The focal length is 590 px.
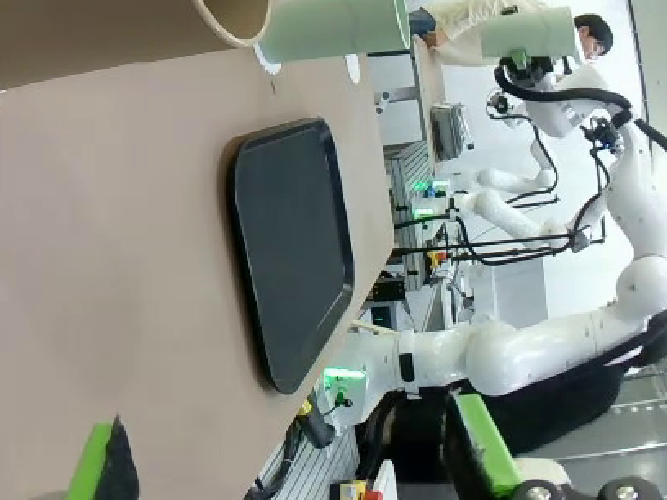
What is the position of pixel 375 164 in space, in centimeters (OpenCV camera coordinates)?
(8.2, -16.6, 114.2)

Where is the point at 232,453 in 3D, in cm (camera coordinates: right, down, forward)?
(-8.5, 17.8, 49.0)

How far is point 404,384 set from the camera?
3.701ft

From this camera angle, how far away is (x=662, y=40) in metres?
3.443

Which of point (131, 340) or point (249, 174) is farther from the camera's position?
point (249, 174)

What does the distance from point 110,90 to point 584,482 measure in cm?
403.5

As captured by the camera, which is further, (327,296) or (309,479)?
(309,479)

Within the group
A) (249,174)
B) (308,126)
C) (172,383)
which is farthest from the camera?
(308,126)

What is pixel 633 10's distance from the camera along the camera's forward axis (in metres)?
3.379

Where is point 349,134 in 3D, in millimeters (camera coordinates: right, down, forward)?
(27, -191, 972)

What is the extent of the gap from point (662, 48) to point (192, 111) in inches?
157.87

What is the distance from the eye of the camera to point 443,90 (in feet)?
9.575

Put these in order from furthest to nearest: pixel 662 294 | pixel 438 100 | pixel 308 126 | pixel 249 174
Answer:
pixel 438 100 > pixel 662 294 > pixel 308 126 > pixel 249 174

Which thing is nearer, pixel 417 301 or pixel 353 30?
pixel 353 30

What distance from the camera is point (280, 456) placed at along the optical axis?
941 millimetres

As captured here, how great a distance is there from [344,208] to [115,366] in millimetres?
539

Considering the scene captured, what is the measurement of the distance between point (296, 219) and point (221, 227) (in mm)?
181

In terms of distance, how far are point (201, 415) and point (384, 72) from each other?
2.729 meters

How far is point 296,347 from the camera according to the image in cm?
64.6

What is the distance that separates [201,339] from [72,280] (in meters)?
0.158

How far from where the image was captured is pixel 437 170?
282.5 centimetres

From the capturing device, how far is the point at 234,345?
516 millimetres

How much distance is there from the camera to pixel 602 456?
371.5cm
